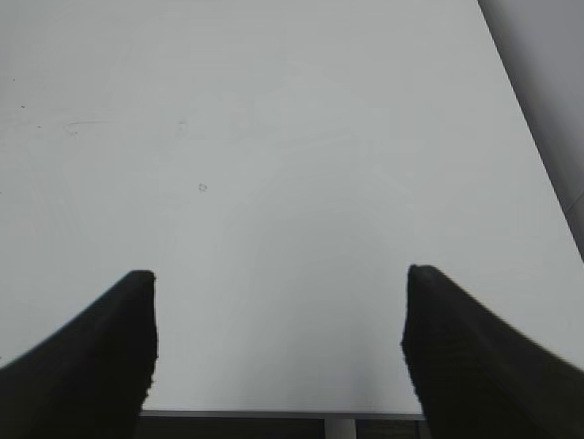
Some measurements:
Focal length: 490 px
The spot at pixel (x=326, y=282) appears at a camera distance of 37.3cm.
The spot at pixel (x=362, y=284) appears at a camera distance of 37.3cm.
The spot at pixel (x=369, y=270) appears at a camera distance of 38.0cm.
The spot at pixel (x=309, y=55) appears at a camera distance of 52.1cm.
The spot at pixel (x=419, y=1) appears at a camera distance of 58.3cm.
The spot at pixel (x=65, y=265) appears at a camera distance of 37.3cm.
